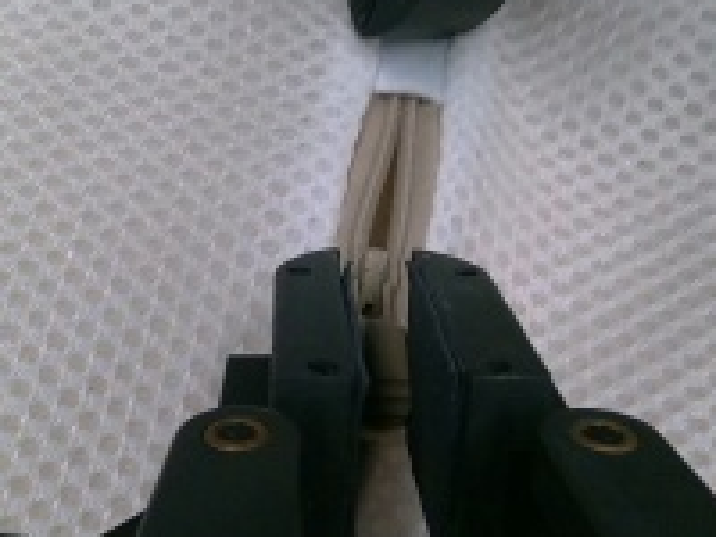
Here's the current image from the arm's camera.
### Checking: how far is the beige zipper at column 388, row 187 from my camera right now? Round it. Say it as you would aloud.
thirteen centimetres

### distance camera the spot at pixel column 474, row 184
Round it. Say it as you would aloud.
thirteen centimetres

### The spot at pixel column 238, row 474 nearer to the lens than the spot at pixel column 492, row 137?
yes

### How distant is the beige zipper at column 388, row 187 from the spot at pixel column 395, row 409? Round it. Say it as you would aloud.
five centimetres

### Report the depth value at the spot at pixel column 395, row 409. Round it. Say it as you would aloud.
nine centimetres

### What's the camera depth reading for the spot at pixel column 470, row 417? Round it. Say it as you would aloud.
seven centimetres

